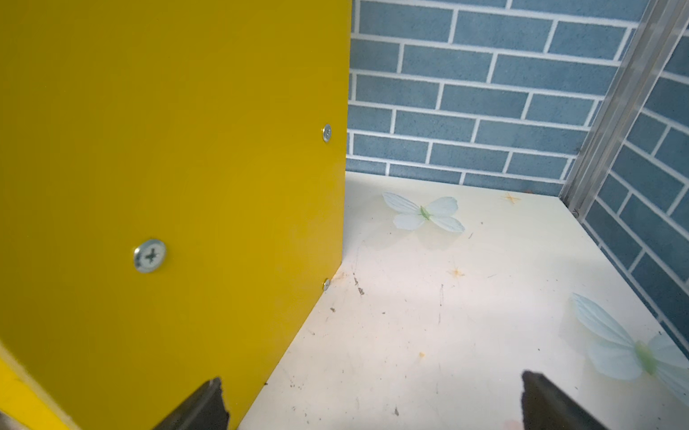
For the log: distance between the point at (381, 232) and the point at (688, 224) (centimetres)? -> about 32.2 cm
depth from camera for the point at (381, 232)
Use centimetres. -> about 35.9 cm
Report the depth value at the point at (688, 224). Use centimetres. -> about 29.1 cm
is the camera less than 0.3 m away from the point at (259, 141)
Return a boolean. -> true
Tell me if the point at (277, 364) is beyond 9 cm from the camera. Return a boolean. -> true
